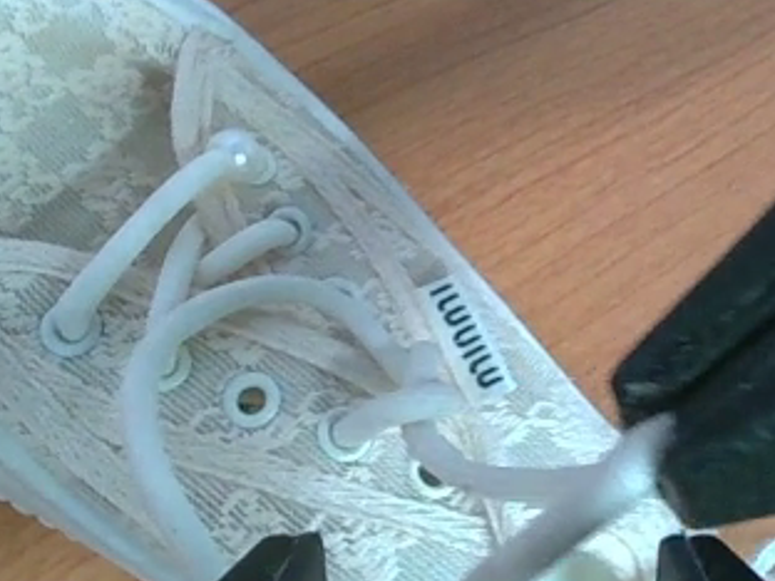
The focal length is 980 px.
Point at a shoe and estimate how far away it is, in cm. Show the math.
Location: (31, 197)
Edge pixels: (64, 530), (377, 165)
Span in pixels = sqrt((377 - 64)^2 + (530 - 165)^2) = 481 px
Real span: about 8.5 cm
Distance from the camera = focal length * real span / span in pixels = 980 * 8.5 / 481 = 17.3 cm
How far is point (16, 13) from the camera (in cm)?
16.7
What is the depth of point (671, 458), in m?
0.090
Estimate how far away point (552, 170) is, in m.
0.262
